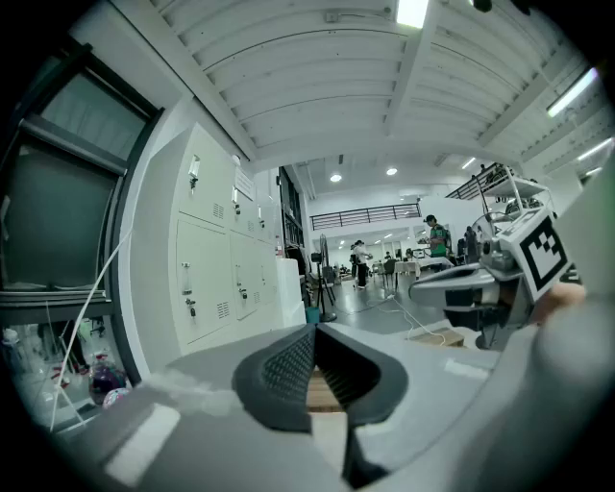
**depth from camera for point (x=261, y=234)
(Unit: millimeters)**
1022 millimeters

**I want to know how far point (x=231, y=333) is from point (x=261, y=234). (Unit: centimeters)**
68.1 centimeters

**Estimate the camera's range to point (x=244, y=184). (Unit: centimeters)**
83.2 centimeters

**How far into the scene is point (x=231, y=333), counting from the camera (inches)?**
21.6 inches

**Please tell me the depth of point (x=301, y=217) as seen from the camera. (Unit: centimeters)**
489.0 centimeters

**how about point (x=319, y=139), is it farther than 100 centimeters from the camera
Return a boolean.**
True

